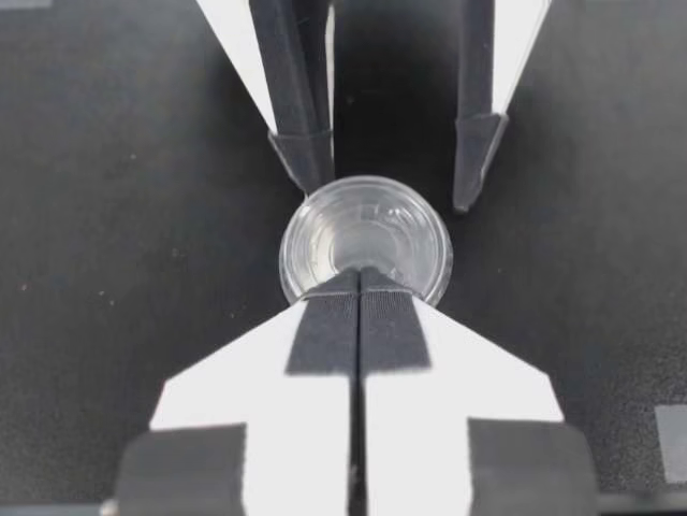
<question>Is the spot at pixel column 567, row 148 in front of the spot at pixel column 76, row 458, as seen from the camera? (Y/N)</question>
<answer>N</answer>
<question>Estimate the distance from the camera to the spot at pixel column 523, row 119.</question>
<answer>Estimated at 22.6 cm.</answer>
<question>Give an estimate of the distance between the spot at pixel column 91, row 167 and the spot at pixel column 567, row 148.</question>
<answer>I get 15.5 cm.</answer>
<question>Estimate the real-world distance between the spot at pixel column 99, row 154 and the spot at pixel column 523, row 119.</question>
<answer>Just about 14.0 cm.</answer>
<question>What's the straight distance from the spot at pixel column 76, row 458 over to the spot at pixel column 630, row 61?</question>
<answer>About 21.6 cm apart.</answer>
<question>I want to know how far the spot at pixel column 99, row 154 is from the camera.</question>
<answer>Approximately 22.5 cm.</answer>
<question>what depth is the spot at pixel column 91, row 167 at</question>
<answer>22.3 cm or so.</answer>
